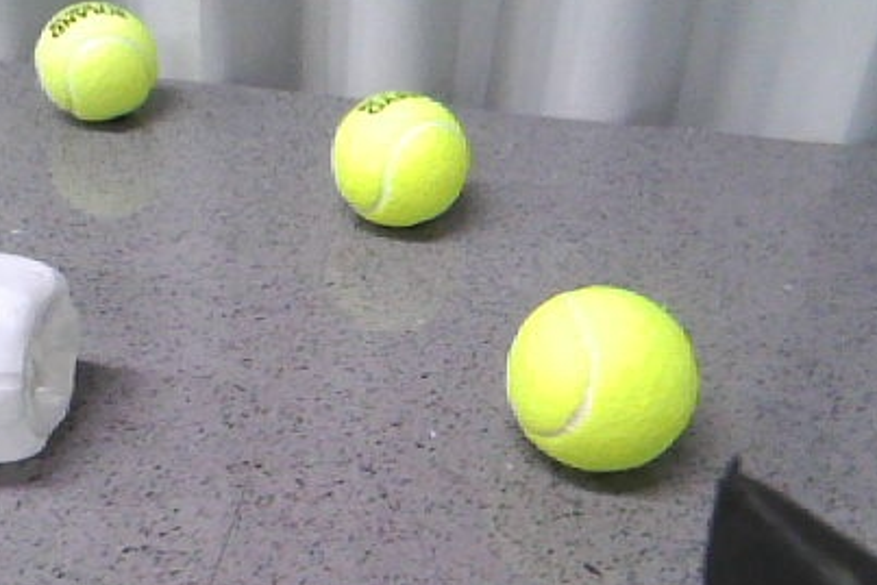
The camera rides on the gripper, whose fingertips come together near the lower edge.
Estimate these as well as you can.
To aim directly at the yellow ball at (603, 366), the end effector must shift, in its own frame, down.
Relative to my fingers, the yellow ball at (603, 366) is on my right.
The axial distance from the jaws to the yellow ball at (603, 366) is 23.7 cm.
